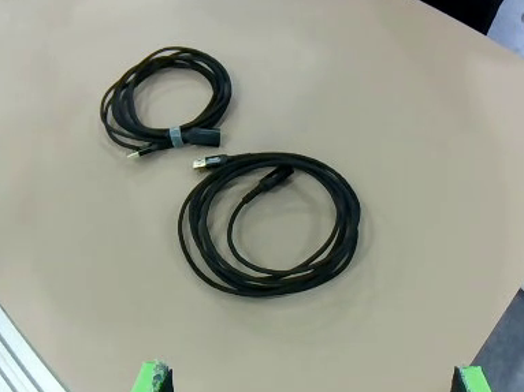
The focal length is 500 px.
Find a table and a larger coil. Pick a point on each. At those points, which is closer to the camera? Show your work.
Table: at (404, 101), depth: about 51.3 cm
Larger coil: at (194, 236), depth: about 44.9 cm
Compare the depths: 44.9 < 51.3
Closer: larger coil
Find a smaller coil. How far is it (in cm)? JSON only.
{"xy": [118, 104], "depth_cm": 51.1}
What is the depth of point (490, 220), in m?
0.455
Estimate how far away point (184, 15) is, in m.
0.585
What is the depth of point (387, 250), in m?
0.449
